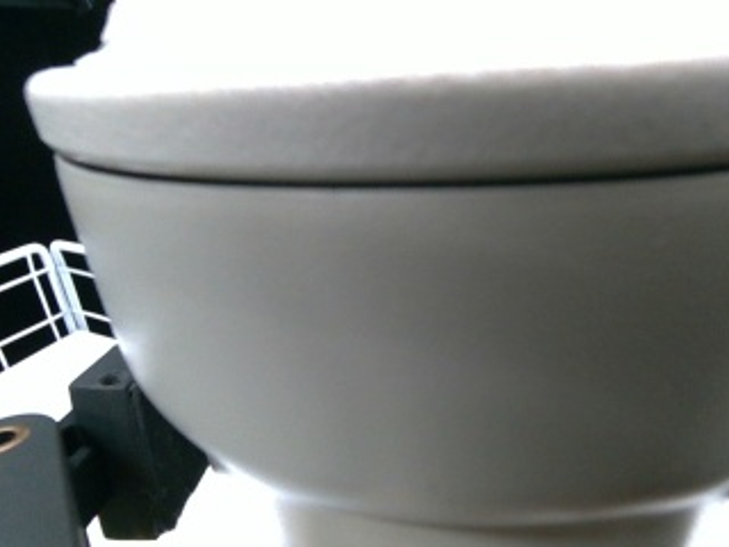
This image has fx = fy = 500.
| estimated depth of point column 10, row 397 | 24.2 cm. |
| lens-to-point column 74, row 365 distance | 26.2 cm. |
| Euclidean distance point column 10, row 397 to point column 74, row 365 | 2.8 cm. |
| range to point column 60, row 397 | 24.2 cm. |
